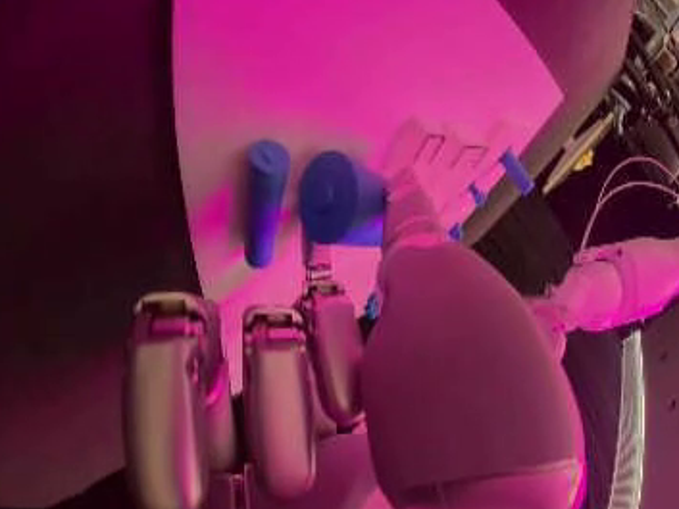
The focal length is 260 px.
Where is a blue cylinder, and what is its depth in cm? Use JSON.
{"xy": [268, 164], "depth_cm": 8.0}
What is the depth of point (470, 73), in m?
0.13
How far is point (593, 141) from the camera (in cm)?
113.3
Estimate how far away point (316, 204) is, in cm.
10.7
